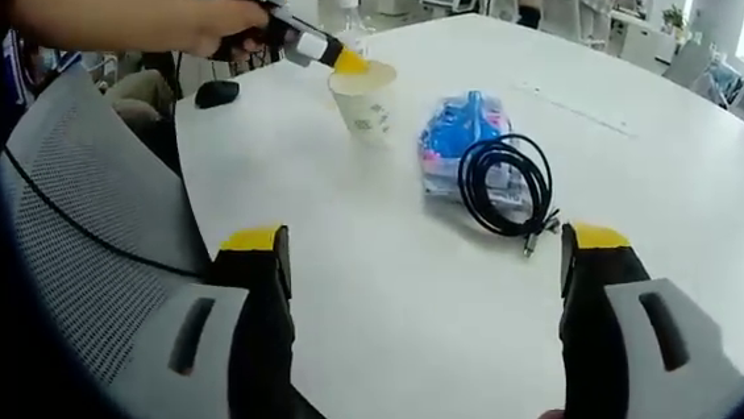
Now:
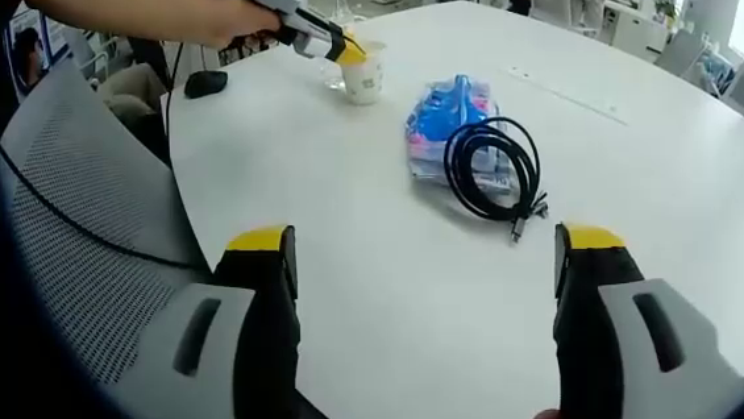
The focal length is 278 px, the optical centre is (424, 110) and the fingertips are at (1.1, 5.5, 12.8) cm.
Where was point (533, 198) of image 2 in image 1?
[546, 214]
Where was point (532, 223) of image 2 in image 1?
[544, 238]
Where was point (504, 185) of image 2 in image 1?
[517, 201]
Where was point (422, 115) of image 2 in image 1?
[435, 130]
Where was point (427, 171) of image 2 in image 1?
[441, 188]
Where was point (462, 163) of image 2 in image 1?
[477, 179]
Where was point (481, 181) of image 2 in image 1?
[494, 197]
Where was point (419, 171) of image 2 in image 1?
[433, 188]
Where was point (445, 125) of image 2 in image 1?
[459, 141]
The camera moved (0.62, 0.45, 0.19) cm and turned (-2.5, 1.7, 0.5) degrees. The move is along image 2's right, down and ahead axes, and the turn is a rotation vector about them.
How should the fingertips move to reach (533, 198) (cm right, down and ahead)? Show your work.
In image 1: (546, 214)
Lens distortion: too large to triangulate
Depth by eye ≈ 26.1 cm
Right of the camera ≈ 11.3 cm
Down from the camera ≈ 9.1 cm
From the fingertips = (right, down, depth) − fingertips = (11.3, 9.1, 26.1) − (1.1, 5.5, 12.8) = (10.2, 3.6, 13.3) cm
Between the fingers? no
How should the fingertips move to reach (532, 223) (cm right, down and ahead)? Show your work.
In image 1: (544, 238)
Lens distortion: too large to triangulate
Depth by eye ≈ 25.4 cm
Right of the camera ≈ 11.2 cm
Down from the camera ≈ 11.7 cm
From the fingertips = (right, down, depth) − fingertips = (11.2, 11.7, 25.4) − (1.1, 5.5, 12.8) = (10.1, 6.2, 12.6) cm
Between the fingers? no
